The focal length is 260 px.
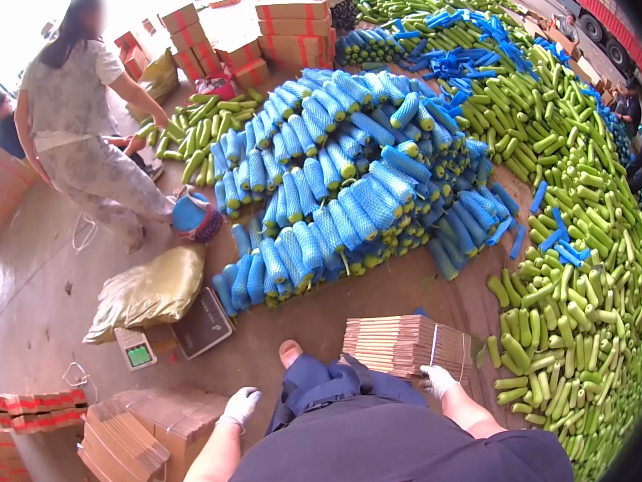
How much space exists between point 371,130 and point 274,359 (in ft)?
3.754

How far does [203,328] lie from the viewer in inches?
44.85

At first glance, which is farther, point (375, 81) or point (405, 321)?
point (375, 81)

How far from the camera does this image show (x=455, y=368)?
0.694m

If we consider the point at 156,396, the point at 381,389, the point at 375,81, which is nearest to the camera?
the point at 381,389

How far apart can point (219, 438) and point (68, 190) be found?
3.725 ft

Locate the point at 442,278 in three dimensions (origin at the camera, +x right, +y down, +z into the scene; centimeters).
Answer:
(61.6, 19.0, 120.9)

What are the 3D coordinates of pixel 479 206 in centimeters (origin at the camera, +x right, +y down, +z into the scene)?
(74.5, -14.9, 105.0)

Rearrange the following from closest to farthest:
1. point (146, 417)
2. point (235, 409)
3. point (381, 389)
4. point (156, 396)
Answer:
1. point (381, 389)
2. point (235, 409)
3. point (146, 417)
4. point (156, 396)

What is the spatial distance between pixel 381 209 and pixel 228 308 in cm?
86.3

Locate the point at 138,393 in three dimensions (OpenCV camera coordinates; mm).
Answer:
(-745, 674, 775)

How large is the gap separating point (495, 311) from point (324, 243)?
38.01 inches

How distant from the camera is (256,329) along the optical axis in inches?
47.96

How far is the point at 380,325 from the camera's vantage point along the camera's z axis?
795mm

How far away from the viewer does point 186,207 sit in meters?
1.276

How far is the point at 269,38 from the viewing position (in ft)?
4.719

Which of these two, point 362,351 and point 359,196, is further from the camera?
point 359,196

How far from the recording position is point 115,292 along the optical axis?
1.089 m

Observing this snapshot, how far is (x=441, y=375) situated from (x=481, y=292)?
0.855m

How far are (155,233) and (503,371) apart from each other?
213.1cm

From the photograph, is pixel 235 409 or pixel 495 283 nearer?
pixel 235 409

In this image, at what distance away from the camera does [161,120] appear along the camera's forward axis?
1022 millimetres

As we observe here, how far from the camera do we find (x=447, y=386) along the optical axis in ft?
1.513
